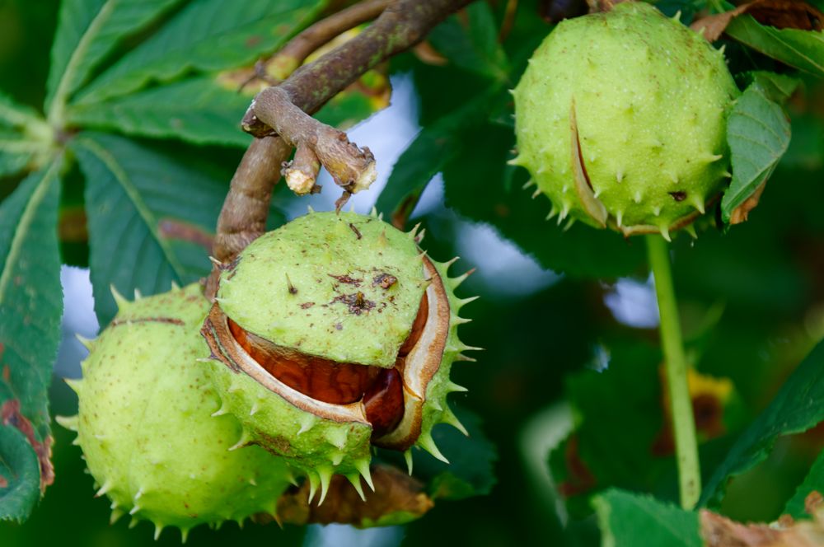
The span of the green spiky husk @ (316, 284) from edge to edge is 2.2 in.
In this image, the depth of the green stalk is roughly 13.8 in.
In this image, the depth of the unopened green chestnut pod @ (166, 423) is roughly 12.2 in.
For the brown dried leaf @ (352, 505) versus the green spiky husk @ (316, 284), closer to the camera is the green spiky husk.
